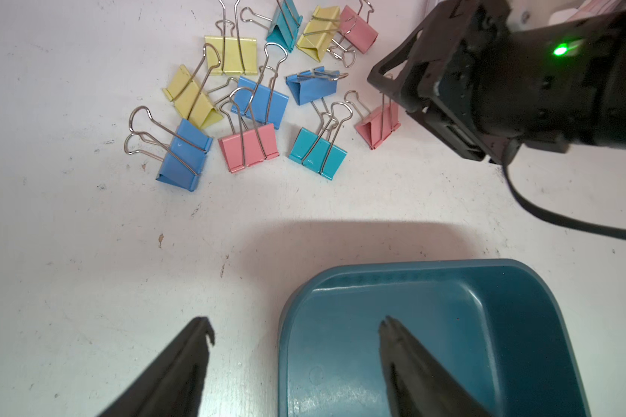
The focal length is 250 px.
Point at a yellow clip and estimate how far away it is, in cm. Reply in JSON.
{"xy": [315, 40], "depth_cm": 28.5}
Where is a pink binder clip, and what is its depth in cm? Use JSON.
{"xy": [250, 146], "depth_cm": 23.7}
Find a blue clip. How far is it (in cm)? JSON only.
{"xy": [312, 84], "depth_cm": 26.9}
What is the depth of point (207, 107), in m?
0.23
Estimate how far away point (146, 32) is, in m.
0.26
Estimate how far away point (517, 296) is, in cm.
23.1
